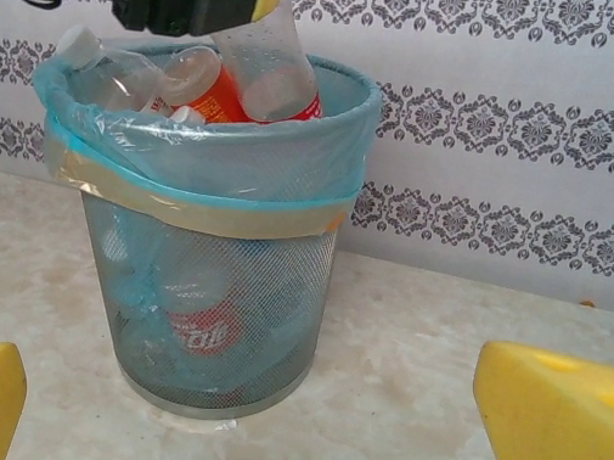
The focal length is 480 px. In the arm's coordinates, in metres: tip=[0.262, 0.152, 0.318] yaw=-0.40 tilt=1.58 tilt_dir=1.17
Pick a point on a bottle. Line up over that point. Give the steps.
Bottle: at (271, 59)
Going straight down, the gripper lands: below the image
Offset right in the image ≈ 0.019 m
Offset up in the image ≈ 0.284 m
Image right, in the arm's axes = (cos(yaw), sin(yaw)) = (cos(-0.40), sin(-0.40)) = (0.921, -0.389)
Image up, in the arm's axes = (-sin(yaw), cos(yaw)) = (0.389, 0.921)
Move = offset right × image right + offset up × image up = 0.019 × (0.921, -0.389) + 0.284 × (0.389, 0.921) = (0.128, 0.254) m
Goal = tip + move = (0.262, 0.152) + (0.128, 0.254) = (0.390, 0.406) m
Length of the move = √(0.128² + 0.254²) = 0.284 m
Lined up before moving (within 0.02 m)? 0.284 ≥ 0.02, so no
